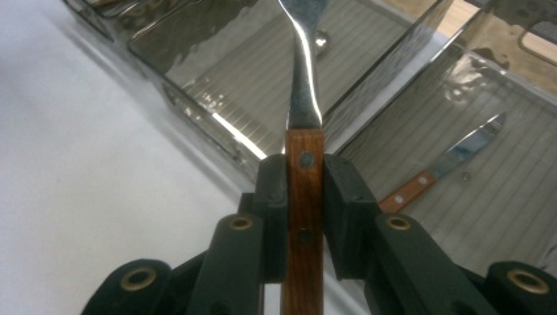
**How far do you reckon the spot at pixel column 401, row 209 is from the wood-handled knife @ column 447, row 164?
1: 6.2 cm
2: 9.0 cm**
1

**Please give distance of the spot at pixel column 409, row 61 from the spot at pixel column 438, row 104.
1: 1.3 cm
2: 10.8 cm
3: 2.6 cm
4: 5.3 cm**
4

**How far back from the lens is the spot at pixel column 256, row 13?
1: 15.9 cm
2: 30.9 cm**
2

**How far are the spot at pixel column 137, row 130 and the spot at pixel column 256, row 13 from each other?
1: 17.6 cm
2: 8.9 cm**
1

**Depth reading at the spot at pixel column 401, row 209?
1: 22.8 cm
2: 37.5 cm**
1

